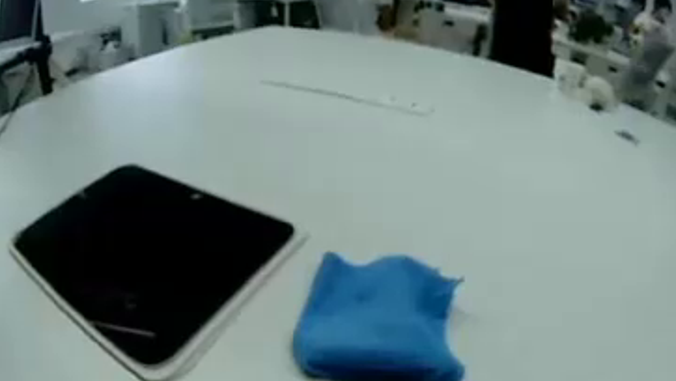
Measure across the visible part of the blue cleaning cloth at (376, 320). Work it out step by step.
Physical size: about 8.4 cm
Edges: (301, 317), (444, 324)
Size in pixels = sqrt((444 - 301)^2 + (324 - 317)^2) = 143 px
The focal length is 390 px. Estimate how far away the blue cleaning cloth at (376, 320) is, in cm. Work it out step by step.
Depth = focal length * physical size / size in pixels = 390 * 8.4 / 143 = 22.9 cm
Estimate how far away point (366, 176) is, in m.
0.39
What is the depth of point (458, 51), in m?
2.62
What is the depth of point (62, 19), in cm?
333.2
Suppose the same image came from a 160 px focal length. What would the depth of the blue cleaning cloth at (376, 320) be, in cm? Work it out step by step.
Depth = focal length * physical size / size in pixels = 160 * 8.4 / 143 = 9.4 cm
